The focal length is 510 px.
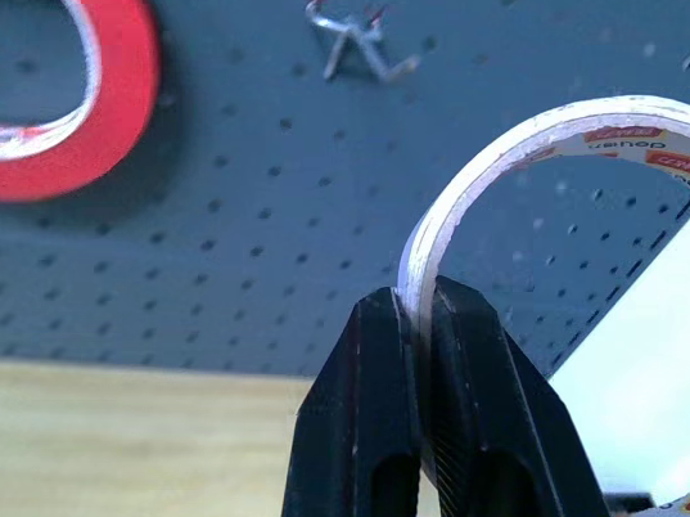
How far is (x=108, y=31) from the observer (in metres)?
0.185

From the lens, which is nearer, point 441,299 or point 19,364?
point 441,299

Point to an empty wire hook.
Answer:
(357, 40)

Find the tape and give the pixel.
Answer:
[626,336]

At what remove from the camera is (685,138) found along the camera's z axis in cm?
8.6

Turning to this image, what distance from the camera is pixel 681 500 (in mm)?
99

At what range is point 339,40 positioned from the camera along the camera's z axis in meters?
0.219

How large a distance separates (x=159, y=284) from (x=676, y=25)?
1.007 feet

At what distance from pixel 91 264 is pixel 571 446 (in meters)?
0.275

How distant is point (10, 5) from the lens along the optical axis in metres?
0.189

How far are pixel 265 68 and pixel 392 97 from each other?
0.197 ft

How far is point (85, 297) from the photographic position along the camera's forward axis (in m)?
0.293

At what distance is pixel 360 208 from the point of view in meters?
0.281

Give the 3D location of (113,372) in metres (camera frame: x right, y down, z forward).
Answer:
(-0.141, 0.069, 0.306)

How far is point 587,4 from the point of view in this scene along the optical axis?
22.8 centimetres

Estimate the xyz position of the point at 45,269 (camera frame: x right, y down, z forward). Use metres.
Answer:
(-0.162, 0.006, 0.275)

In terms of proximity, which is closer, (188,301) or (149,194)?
(149,194)

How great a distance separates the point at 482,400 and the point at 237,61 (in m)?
0.198

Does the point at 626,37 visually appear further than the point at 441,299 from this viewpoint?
Yes
